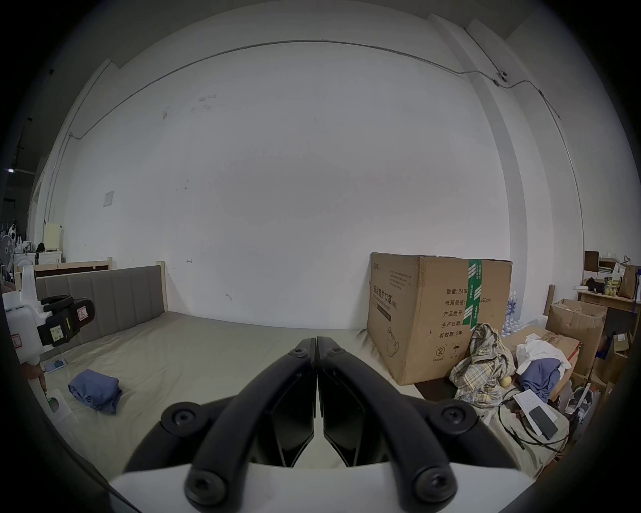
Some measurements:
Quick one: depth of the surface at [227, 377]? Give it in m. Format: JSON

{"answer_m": 0.576}

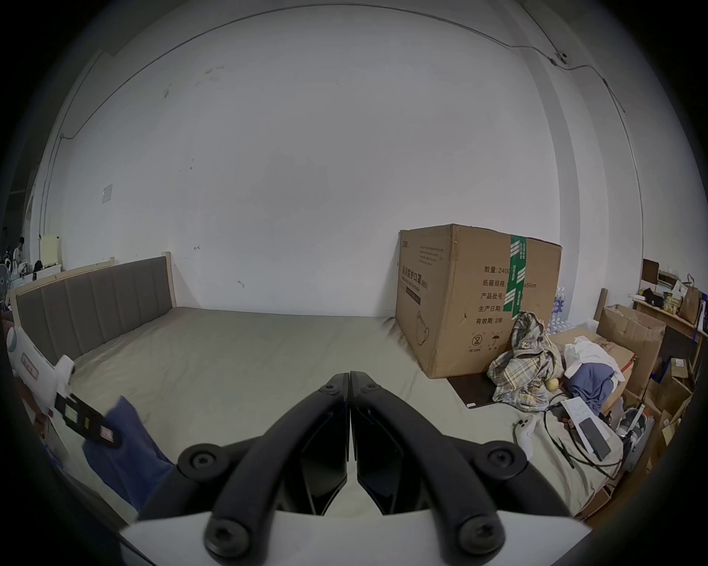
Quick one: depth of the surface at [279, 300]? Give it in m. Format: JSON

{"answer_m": 1.179}

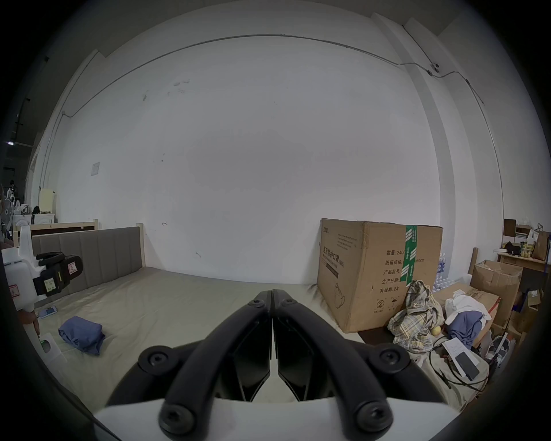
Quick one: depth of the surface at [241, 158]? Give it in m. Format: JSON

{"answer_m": 1.147}

